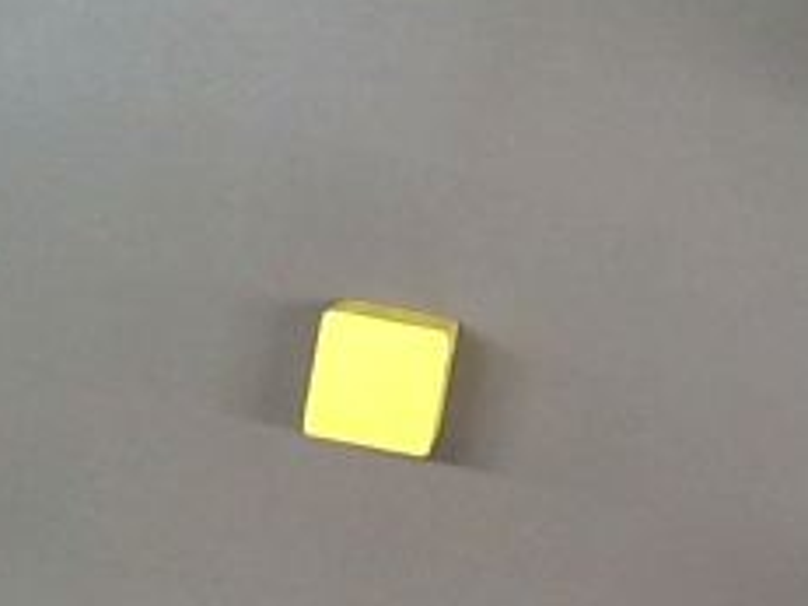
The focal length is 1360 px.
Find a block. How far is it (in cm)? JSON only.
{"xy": [386, 355], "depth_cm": 51.7}
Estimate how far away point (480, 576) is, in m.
0.579
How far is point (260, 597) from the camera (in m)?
0.582
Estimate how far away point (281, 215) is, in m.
0.563
